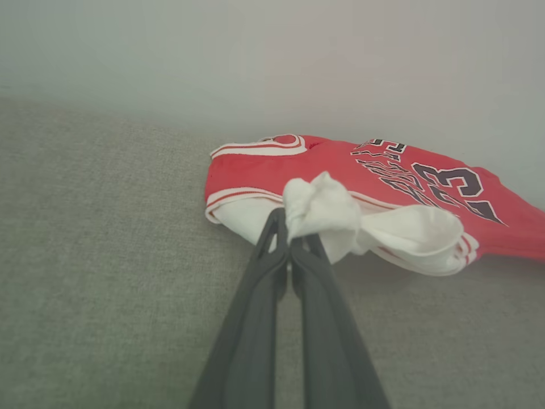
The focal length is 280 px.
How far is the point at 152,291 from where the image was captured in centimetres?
16.8

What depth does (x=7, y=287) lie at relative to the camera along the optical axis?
5.99 inches

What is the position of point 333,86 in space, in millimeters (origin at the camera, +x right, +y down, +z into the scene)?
(86, -168, 385)

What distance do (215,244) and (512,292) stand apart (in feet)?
0.882

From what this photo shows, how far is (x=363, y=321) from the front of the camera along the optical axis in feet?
0.603

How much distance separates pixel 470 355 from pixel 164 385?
0.195 metres

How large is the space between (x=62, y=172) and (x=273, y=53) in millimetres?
274

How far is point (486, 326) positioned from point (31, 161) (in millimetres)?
366

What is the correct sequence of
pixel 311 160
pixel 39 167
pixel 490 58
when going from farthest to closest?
pixel 490 58, pixel 311 160, pixel 39 167

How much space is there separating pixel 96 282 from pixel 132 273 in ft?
0.059

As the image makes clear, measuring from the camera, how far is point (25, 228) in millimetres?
177

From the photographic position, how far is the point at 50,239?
176mm

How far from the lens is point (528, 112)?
1.290 ft

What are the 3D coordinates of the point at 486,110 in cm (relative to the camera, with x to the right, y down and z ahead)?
(33.2, -14.6, 39.6)

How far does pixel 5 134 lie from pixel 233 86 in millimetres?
251

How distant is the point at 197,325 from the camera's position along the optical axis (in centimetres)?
16.1

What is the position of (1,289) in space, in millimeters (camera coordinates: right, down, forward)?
(-138, 43, 151)

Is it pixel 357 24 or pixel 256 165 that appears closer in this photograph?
pixel 256 165

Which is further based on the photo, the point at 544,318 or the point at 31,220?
the point at 544,318

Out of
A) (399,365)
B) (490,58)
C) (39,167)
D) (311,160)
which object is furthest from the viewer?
(490,58)

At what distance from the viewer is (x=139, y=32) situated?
0.351 meters

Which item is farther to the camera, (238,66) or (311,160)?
(238,66)

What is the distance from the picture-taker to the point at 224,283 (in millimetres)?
182
